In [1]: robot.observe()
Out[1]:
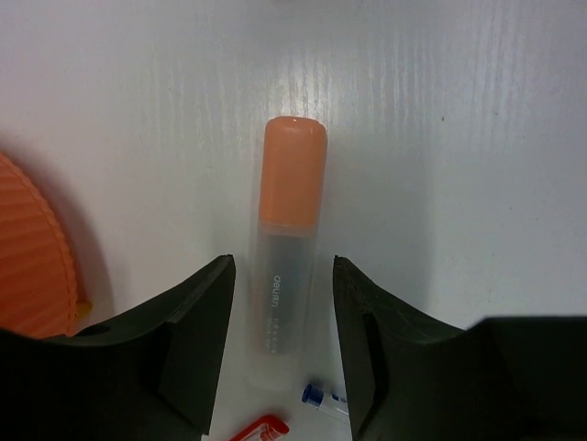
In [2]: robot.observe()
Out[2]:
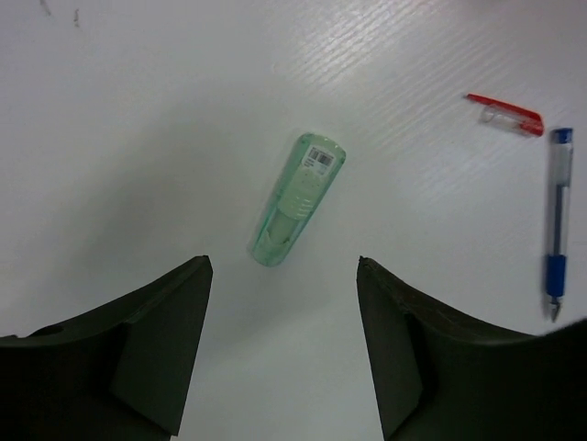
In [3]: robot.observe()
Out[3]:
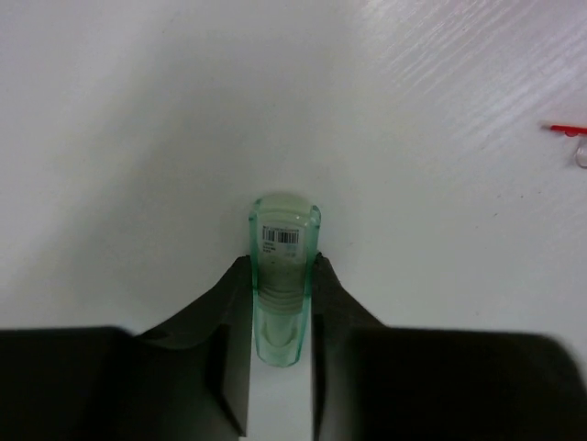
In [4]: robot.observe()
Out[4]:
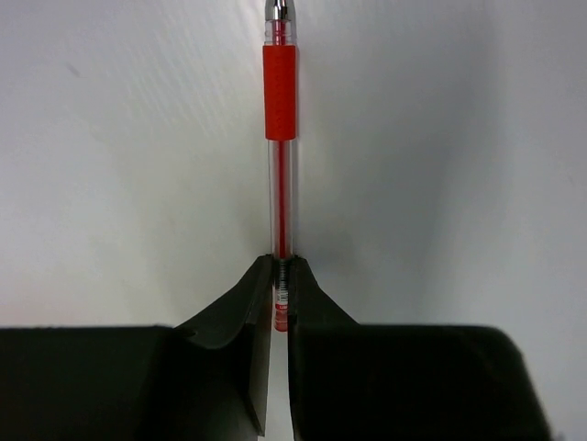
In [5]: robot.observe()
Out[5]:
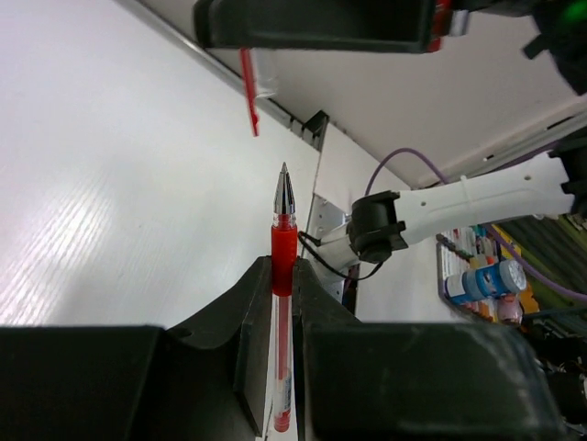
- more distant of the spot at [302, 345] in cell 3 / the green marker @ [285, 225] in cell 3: spot at [302, 345] in cell 3
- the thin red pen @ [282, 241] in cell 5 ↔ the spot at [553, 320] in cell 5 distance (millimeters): 3275
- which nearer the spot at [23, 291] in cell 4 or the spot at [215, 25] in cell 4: spot at [215, 25] in cell 4
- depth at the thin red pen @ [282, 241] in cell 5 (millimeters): 138
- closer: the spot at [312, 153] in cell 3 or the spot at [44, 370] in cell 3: spot at [44, 370] in cell 3
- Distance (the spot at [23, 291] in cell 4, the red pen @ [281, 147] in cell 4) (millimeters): 140
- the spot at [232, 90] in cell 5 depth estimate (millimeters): 628
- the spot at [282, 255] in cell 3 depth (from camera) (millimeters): 131
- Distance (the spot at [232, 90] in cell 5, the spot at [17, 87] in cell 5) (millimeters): 312
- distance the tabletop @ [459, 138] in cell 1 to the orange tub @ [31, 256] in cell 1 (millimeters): 172
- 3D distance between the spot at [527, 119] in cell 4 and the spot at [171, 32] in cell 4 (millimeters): 118
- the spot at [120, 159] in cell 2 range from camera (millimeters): 205
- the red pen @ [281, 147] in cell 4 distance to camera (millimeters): 125
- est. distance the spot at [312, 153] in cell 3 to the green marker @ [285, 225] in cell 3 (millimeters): 27
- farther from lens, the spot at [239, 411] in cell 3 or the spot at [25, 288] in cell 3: spot at [25, 288] in cell 3
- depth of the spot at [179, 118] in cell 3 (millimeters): 124
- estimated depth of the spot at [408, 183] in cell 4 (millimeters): 129
